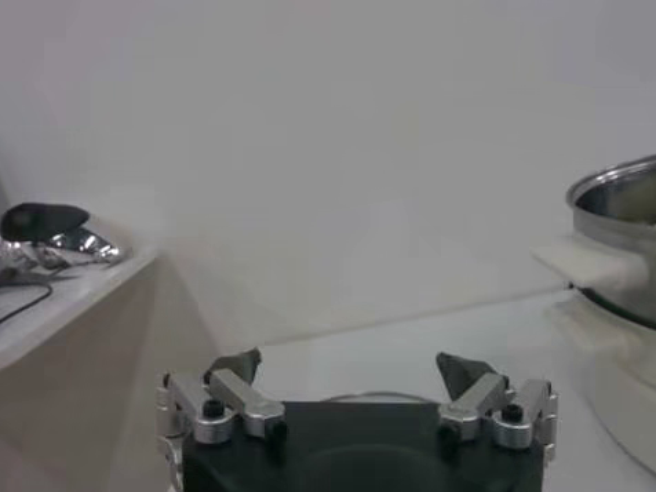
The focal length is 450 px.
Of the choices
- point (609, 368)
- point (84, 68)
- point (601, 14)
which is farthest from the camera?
point (84, 68)

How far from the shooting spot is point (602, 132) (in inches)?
24.42

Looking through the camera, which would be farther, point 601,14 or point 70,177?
point 70,177

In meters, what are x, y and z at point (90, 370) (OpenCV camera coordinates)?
(-0.416, 0.217, 0.792)

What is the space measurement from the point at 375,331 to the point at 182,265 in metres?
0.324

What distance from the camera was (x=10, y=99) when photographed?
68.1 cm

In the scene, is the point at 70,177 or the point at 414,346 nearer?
the point at 414,346

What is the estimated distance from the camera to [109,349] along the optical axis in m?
0.778

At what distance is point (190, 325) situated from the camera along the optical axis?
0.753m

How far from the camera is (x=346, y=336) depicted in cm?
71.3

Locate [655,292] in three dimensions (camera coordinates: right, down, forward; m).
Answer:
(0.223, 0.032, 0.303)

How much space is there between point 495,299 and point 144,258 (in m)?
0.540

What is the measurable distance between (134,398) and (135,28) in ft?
1.980

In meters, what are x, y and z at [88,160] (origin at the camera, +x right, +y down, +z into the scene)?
(-0.365, -0.130, 0.693)

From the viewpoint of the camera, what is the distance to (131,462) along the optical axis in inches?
33.02

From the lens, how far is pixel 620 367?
35.8cm

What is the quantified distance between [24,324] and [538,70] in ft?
2.265

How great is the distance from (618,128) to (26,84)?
853mm

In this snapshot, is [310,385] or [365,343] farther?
[365,343]

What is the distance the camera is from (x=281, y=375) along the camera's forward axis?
0.653 m

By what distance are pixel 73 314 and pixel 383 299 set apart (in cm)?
42.6

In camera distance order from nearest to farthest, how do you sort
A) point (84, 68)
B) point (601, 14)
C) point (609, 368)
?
point (609, 368) < point (601, 14) < point (84, 68)

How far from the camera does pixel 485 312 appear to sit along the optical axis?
0.690m
